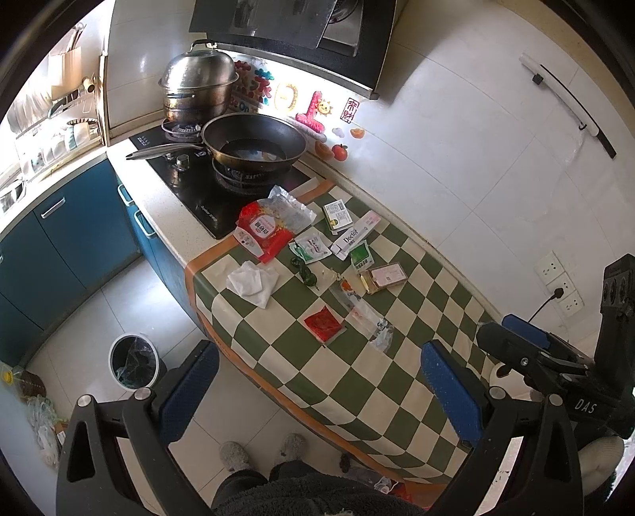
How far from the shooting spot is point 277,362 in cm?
44.8

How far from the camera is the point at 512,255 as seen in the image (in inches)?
22.03

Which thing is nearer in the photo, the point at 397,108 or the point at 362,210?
the point at 397,108

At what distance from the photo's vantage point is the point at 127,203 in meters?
0.61

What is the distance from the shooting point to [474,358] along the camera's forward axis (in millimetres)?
596

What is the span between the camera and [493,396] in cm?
6.1

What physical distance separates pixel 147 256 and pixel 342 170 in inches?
41.50

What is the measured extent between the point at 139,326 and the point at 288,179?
1.07m

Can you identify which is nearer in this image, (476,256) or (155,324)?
(476,256)

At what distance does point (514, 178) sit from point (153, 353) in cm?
141.3

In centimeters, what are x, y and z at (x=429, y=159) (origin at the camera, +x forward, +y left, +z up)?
(58.3, -32.0, 31.5)

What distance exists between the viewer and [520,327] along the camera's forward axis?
6.57 inches

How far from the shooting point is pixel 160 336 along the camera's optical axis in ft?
3.35

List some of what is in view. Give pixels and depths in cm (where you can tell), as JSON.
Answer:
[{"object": "bin", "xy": [134, 367], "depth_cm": 78.2}, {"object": "crumpled white tissue", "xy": [252, 281], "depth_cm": 50.0}, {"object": "wok", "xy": [254, 143], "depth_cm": 70.4}, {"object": "clear wrapper", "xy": [359, 310]}, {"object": "Doctor box", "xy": [353, 236], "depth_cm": 64.4}, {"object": "steel steamer pot", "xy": [199, 87], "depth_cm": 55.6}]

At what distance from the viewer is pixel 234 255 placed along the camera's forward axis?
537mm

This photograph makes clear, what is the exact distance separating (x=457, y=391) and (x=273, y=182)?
0.68 meters

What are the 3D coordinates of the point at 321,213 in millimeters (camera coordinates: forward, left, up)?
(706, -12, 169)

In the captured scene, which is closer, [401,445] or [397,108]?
[401,445]
